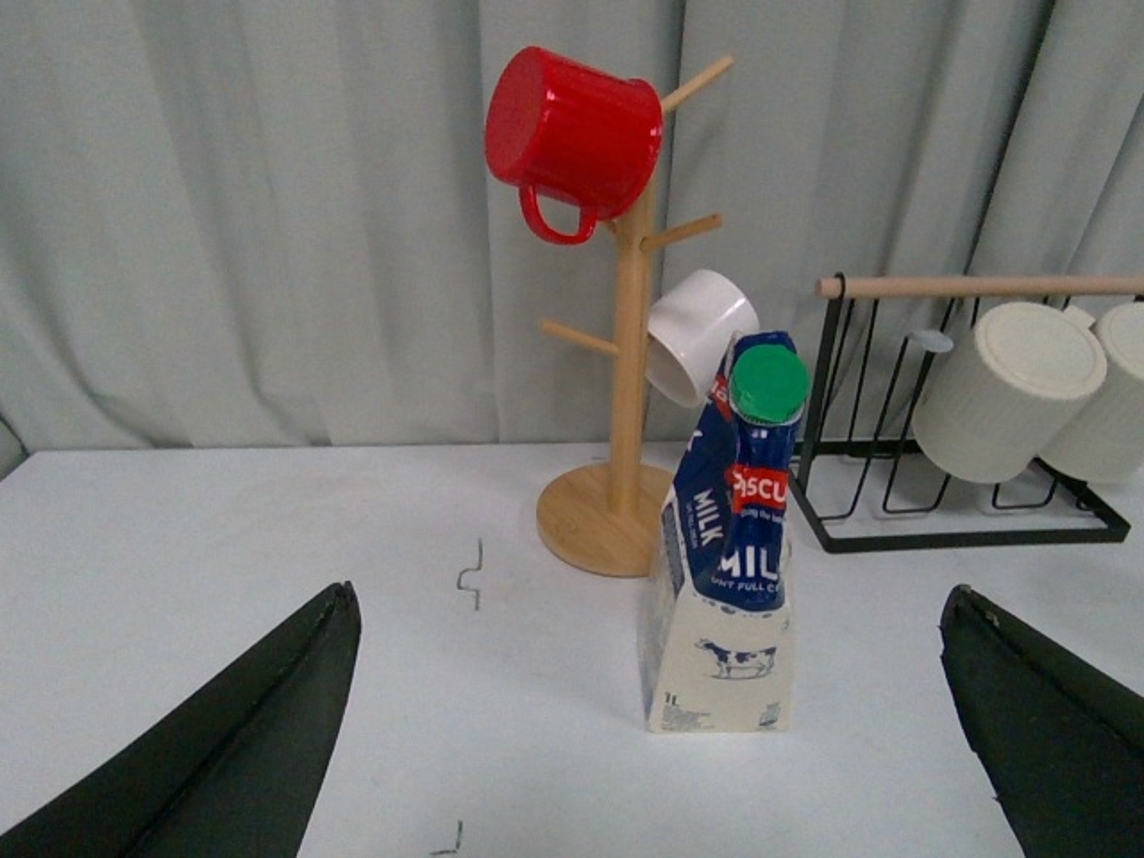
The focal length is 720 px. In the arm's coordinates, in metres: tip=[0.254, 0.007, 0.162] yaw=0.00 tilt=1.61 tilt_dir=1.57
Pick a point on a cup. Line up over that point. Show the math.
Cup: pixel (574, 133)
Going straight down, the gripper lands: below the image
Error right in the image ≈ -0.008 m
Error up in the image ≈ 0.287 m
Image right, in the arm's axes = (cos(yaw), sin(yaw)) = (cos(0.00), sin(0.00)) = (1.000, 0.000)
Image up, in the arm's axes = (-sin(yaw), cos(yaw)) = (0.000, 1.000)
Move = error right · image right + error up · image up = -0.008 · (1.000, 0.000) + 0.287 · (0.000, 1.000) = (-0.008, 0.287) m
Target = tip + move = (0.254, 0.007) + (-0.008, 0.287) = (0.246, 0.294) m
Length of the move = √((-0.008)² + 0.287²) = 0.287 m
Lined up to begin with (within 0.02 m)? 0.287 ≥ 0.02, so no
